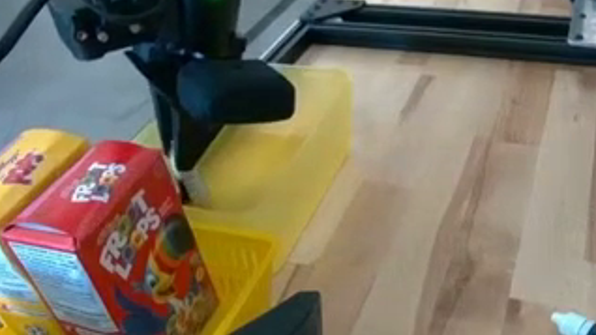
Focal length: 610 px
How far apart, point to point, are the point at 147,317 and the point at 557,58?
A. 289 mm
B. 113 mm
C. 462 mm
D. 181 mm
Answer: C
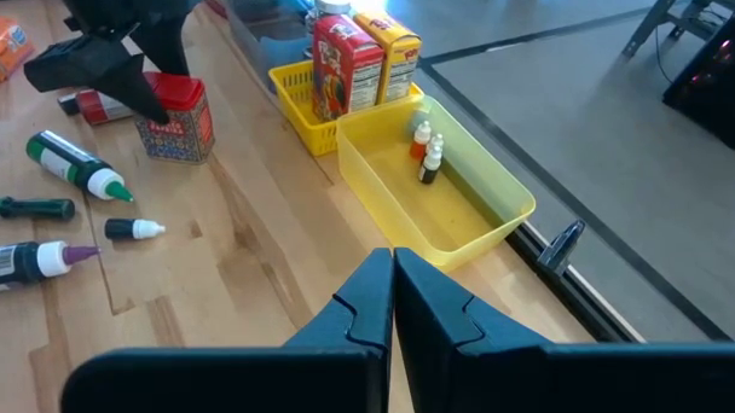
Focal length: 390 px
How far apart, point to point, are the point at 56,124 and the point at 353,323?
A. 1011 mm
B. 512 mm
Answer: B
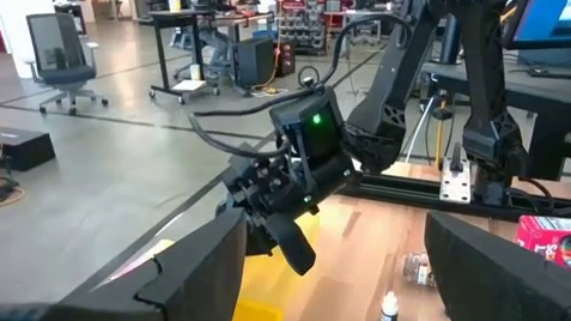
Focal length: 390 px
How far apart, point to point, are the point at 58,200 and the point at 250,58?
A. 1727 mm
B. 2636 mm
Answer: B
